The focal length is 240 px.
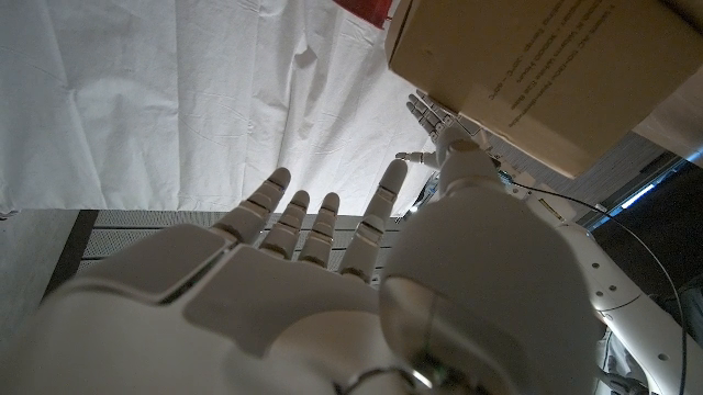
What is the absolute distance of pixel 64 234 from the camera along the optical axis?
4.288 feet

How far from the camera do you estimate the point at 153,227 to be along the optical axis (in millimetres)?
1559

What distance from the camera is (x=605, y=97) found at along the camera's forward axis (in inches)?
5.63

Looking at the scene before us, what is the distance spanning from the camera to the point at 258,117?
815mm

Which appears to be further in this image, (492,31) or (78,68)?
(78,68)

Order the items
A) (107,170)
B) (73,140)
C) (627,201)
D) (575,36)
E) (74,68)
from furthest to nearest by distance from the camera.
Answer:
(627,201), (107,170), (73,140), (74,68), (575,36)

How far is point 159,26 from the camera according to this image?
1.906 ft

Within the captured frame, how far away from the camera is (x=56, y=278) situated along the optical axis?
1.208 metres

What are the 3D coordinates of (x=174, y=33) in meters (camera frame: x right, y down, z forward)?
(-0.423, -0.385, 0.597)

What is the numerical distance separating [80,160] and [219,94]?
17.10 inches

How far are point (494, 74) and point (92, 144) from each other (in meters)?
0.979

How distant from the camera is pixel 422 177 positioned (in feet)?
4.276

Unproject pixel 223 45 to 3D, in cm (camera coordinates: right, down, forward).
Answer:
(-32.7, -38.8, 64.6)

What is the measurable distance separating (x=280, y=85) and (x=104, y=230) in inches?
57.95

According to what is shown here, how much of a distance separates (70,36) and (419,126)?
3.512 ft

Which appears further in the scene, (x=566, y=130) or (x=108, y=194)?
(x=108, y=194)

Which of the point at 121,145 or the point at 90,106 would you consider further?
the point at 121,145

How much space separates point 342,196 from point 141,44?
0.835 meters

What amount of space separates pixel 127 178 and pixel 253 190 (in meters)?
0.385

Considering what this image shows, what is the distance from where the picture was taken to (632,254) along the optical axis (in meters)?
1.382

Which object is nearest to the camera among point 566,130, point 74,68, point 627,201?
point 566,130

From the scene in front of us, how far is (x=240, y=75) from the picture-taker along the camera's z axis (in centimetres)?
70.8

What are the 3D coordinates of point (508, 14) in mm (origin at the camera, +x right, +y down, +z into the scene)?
(86, -93, 130)
